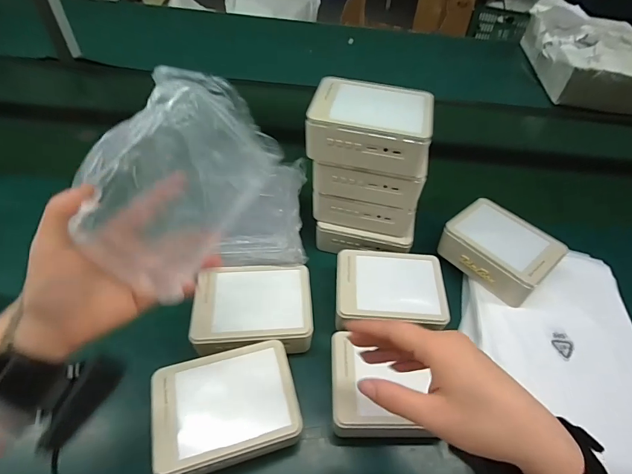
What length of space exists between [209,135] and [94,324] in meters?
0.177

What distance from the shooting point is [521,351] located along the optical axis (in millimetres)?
483

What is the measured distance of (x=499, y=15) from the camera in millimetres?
2280

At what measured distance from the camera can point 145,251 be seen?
30.7 cm

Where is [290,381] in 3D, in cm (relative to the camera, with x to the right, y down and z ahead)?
(-2.7, 15.5, 39.7)

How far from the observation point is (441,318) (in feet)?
1.486

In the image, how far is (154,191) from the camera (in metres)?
0.308

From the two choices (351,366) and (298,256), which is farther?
(298,256)

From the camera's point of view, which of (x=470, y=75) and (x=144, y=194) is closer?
(x=144, y=194)

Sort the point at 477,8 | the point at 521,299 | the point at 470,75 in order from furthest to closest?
1. the point at 477,8
2. the point at 470,75
3. the point at 521,299

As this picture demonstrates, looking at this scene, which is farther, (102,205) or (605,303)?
(605,303)

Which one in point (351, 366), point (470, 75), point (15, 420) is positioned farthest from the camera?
point (470, 75)

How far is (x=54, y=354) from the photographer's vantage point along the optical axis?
0.889 ft

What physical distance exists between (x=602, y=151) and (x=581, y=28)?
0.499 meters

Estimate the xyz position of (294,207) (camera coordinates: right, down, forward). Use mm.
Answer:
(-29, -41, 507)

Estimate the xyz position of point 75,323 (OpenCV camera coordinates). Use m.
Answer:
(-0.178, 0.064, 0.280)

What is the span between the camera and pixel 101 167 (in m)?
0.278

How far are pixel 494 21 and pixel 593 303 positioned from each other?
245.8cm

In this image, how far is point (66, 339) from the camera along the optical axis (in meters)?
0.277

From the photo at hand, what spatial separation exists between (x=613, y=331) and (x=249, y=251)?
482 mm

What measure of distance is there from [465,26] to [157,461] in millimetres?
2769

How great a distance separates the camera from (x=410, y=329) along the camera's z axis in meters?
0.272

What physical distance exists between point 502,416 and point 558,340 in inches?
12.42
